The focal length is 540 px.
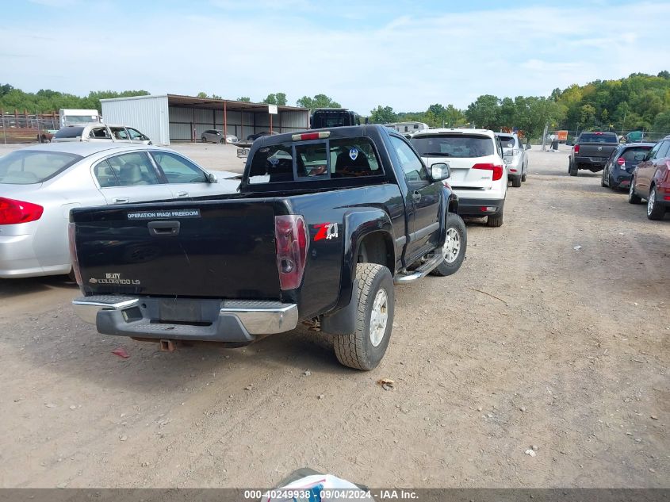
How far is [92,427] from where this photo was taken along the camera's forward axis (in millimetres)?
3490

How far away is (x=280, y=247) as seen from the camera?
3221mm

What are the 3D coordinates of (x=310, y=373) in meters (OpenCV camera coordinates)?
(-0.19, 0.95, 4.21)

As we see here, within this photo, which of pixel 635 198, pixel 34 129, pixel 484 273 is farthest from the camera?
pixel 34 129

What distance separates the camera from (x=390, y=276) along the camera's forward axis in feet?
14.2

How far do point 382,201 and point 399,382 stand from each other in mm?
1471

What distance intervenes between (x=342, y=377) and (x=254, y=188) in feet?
7.66

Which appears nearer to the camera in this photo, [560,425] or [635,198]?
[560,425]

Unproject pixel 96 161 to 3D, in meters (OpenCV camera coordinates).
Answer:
(-2.81, -1.05, 6.39)

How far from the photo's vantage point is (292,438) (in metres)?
3.34

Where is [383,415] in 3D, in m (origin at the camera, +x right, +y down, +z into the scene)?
(0.32, 1.09, 3.60)

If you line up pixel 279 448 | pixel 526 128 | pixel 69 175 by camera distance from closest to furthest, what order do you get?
pixel 279 448 → pixel 69 175 → pixel 526 128

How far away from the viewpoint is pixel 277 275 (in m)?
3.28

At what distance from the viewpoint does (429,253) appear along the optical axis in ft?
20.1

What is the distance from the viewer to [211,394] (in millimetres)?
3914

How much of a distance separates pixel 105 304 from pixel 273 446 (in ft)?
4.73

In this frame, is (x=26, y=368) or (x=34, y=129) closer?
(x=26, y=368)

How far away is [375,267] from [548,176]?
69.4ft

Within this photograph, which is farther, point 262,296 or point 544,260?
point 544,260

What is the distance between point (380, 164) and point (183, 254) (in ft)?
7.59

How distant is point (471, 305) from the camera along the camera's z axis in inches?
231

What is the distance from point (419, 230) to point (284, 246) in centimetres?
252

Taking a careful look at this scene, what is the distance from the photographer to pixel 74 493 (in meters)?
2.84
